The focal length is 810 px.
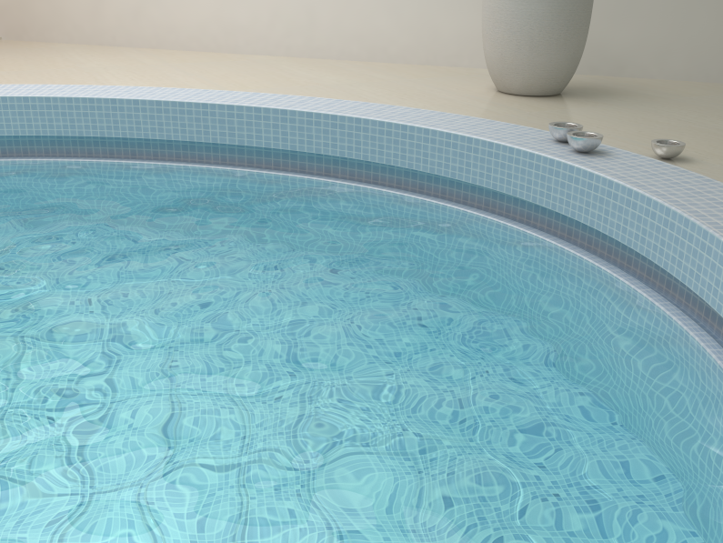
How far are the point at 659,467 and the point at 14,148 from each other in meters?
3.70

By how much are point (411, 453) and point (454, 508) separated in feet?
0.69

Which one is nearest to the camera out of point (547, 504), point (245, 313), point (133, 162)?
point (547, 504)

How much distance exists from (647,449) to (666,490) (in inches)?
6.0

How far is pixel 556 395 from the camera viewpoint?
209 centimetres

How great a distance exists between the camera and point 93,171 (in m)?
4.06

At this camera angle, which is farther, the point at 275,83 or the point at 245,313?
the point at 275,83

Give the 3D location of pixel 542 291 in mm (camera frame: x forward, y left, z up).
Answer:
(2720, -613, -68)

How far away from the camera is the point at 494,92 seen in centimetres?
495

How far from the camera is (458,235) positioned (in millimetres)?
3244

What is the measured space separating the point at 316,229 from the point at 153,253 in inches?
25.9

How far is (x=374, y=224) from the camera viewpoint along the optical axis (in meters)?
3.36

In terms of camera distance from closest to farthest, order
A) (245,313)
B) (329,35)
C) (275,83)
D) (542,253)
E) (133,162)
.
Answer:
(245,313), (542,253), (133,162), (275,83), (329,35)

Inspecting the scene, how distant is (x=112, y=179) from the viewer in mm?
3921

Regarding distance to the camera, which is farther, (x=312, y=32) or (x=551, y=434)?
(x=312, y=32)

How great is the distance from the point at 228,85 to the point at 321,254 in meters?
2.33

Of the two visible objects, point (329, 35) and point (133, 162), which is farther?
point (329, 35)

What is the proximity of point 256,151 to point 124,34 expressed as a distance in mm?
3176

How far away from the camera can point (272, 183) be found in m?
3.91

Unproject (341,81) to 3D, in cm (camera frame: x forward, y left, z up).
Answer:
(523, 13, 123)

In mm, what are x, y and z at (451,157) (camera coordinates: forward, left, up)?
(3515, -394, 497)

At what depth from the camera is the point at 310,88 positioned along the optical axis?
494 cm

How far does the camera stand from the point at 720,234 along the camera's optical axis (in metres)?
2.26
